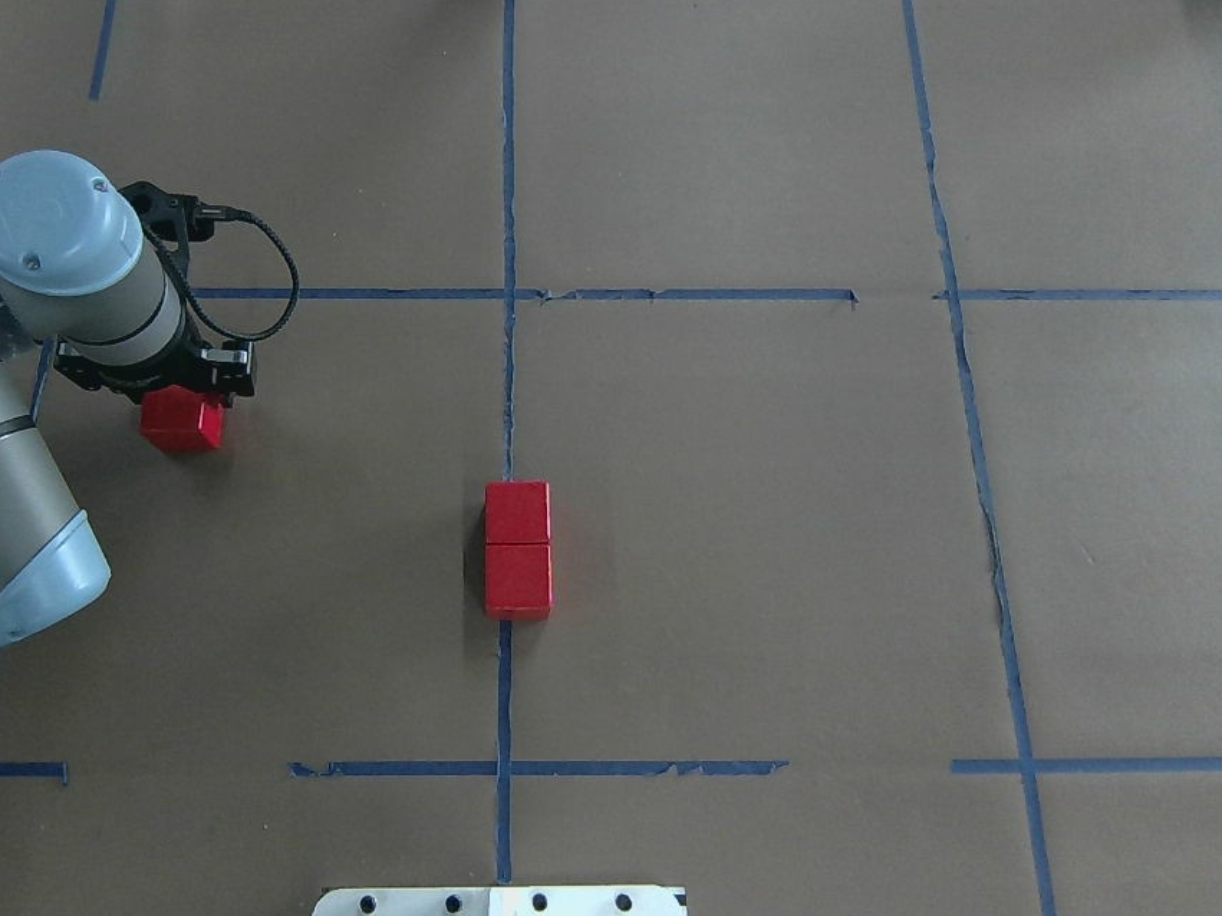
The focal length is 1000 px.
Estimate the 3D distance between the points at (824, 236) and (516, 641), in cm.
46.5
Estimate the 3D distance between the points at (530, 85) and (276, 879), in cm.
72.7
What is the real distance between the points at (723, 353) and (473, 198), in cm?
27.2
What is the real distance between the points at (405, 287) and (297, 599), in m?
0.29
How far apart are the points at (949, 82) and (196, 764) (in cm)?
91.2
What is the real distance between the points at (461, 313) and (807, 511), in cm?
34.2
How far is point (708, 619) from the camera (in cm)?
79.5
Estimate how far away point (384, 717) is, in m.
0.77
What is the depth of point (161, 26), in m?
0.99
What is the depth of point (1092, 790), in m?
0.76
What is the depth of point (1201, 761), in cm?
76.2
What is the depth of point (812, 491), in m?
0.84
